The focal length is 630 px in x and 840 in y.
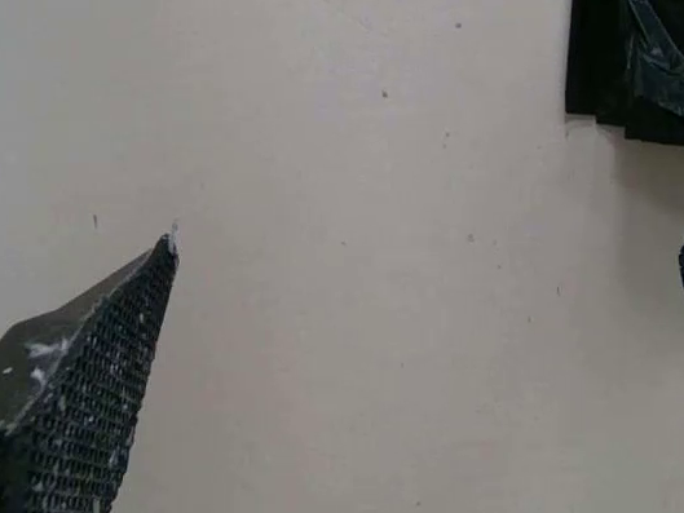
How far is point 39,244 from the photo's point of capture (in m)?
0.59

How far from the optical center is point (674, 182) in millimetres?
502

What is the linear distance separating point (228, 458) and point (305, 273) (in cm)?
16.0

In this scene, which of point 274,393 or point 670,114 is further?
point 274,393

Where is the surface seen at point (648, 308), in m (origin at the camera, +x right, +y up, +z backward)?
(0.263, -0.033, -0.531)

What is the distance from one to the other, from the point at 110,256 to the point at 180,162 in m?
0.10

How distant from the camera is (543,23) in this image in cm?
48.4

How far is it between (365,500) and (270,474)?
9.1cm

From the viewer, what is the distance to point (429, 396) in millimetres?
574

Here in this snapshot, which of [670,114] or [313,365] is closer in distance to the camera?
[670,114]

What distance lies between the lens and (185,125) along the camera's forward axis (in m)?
0.54

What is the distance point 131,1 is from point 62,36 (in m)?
0.07

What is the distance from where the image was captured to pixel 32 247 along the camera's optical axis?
0.59m

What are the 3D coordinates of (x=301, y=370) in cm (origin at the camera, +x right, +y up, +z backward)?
(-3.4, -7.7, -58.4)

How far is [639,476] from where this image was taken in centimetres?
57.0

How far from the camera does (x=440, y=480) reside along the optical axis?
0.59m

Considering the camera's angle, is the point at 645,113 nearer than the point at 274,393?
Yes

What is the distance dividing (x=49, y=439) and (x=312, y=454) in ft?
1.74

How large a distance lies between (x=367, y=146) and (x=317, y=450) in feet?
0.72

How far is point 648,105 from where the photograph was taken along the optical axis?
17.38 inches

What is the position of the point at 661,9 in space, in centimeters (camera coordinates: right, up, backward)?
(22.9, 13.2, -43.3)
